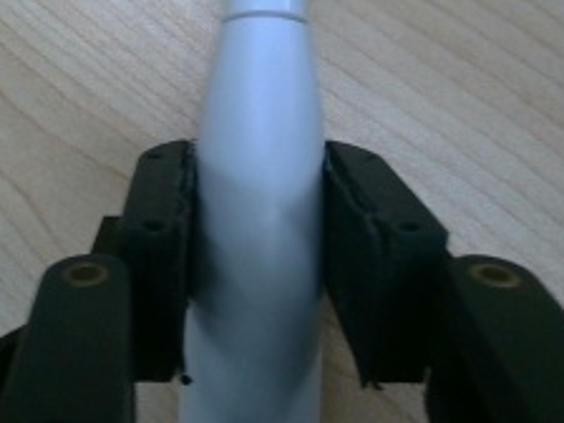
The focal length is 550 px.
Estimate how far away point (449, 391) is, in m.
0.068
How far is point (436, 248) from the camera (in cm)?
7.0
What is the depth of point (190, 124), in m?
0.114
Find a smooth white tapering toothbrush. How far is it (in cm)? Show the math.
Location: (265, 101)
Edge pixels: (198, 149), (321, 153)
Apparent size = sqrt((321 - 198)**2 + (153 - 149)**2) = 123 px
Actual size ~ 2.0 cm
Depth = focal length * actual size / apparent size = 550 * 2.0 / 123 = 8.9 cm
